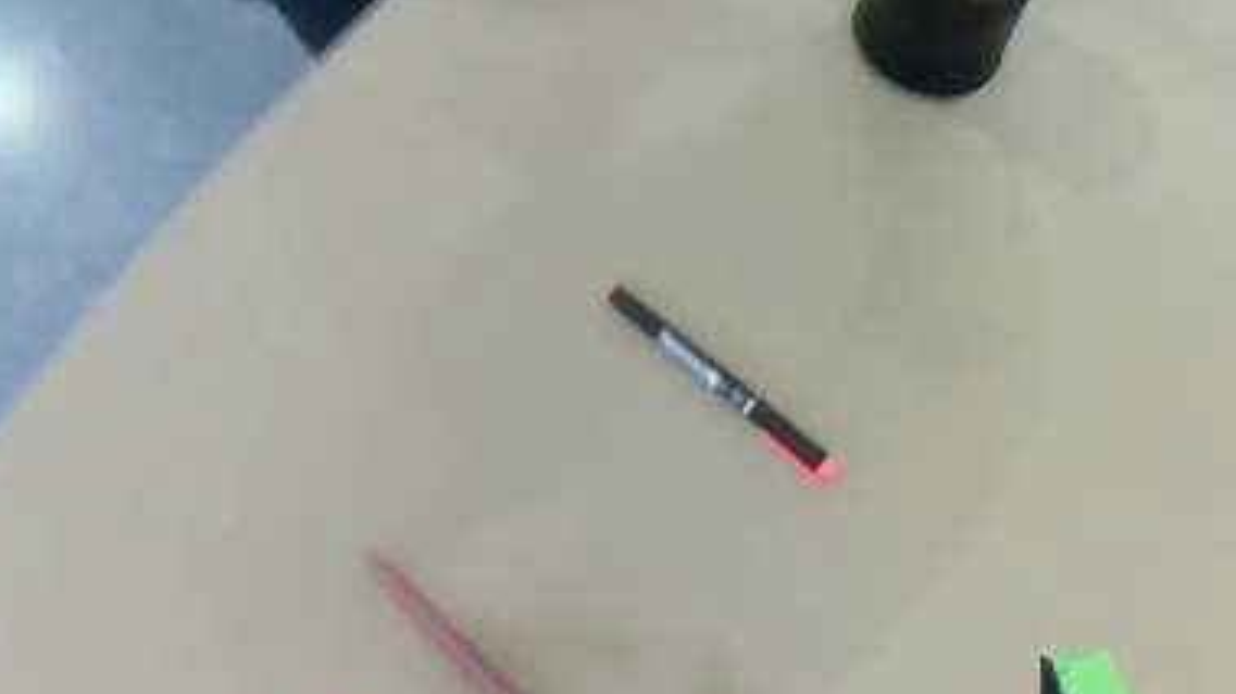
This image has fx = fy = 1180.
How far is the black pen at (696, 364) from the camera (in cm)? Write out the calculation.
Real span ≈ 13.5 cm
Edges: (609, 293), (834, 476)
Span in pixels = sqrt((834 - 609)^2 + (476 - 293)^2) = 290 px
Distance = focal length * real span / span in pixels = 1180 * 13.5 / 290 = 54.9 cm
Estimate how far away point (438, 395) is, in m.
0.546
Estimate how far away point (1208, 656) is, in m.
0.525
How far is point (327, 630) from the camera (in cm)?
51.5
